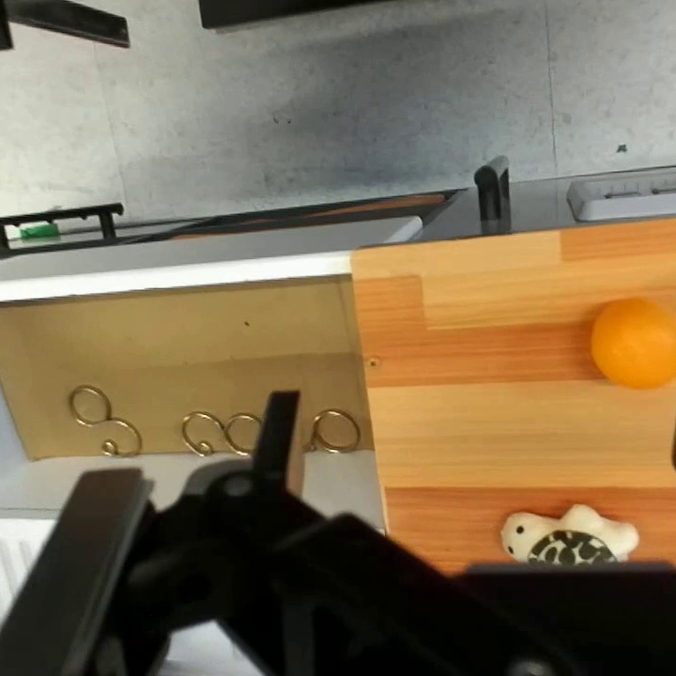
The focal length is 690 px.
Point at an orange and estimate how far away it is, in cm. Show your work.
Location: (637, 339)
Endpoints: (640, 299), (640, 388)
Apparent span = 388 - 299 = 89 px
Actual span: about 4.2 cm
Distance from the camera = focal length * actual span / apparent span = 690 * 4.2 / 89 = 32.6 cm
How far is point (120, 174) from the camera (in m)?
0.964
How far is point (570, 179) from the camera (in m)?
0.813
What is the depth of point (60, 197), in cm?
99.7
